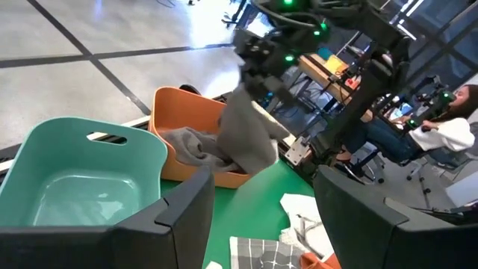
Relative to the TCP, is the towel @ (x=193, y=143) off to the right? Nope
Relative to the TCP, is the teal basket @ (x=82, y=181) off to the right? Nope
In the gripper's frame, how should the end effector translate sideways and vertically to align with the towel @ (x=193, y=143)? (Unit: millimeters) 110 millimeters to the left, 125 millimeters down
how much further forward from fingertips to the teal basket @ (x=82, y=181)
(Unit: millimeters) 274 millimeters
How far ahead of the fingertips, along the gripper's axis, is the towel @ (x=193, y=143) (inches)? 14.3 inches
